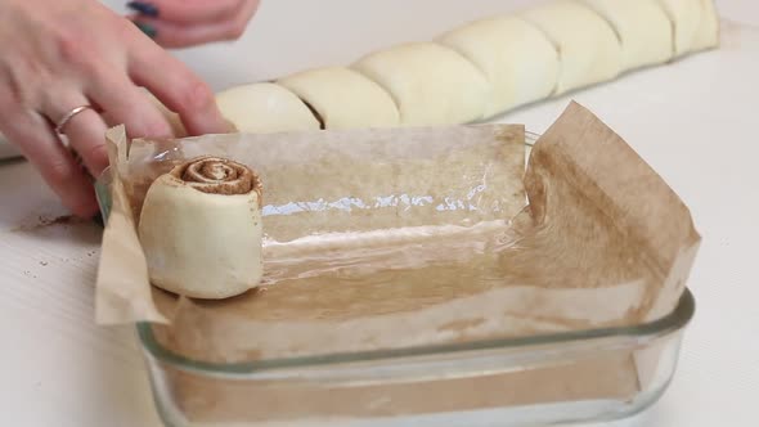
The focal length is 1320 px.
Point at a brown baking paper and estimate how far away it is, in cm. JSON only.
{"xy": [422, 247], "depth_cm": 51.7}
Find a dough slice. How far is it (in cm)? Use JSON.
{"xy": [429, 84], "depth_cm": 67.0}
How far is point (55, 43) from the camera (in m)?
0.537
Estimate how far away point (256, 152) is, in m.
0.529
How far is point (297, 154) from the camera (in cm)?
53.2
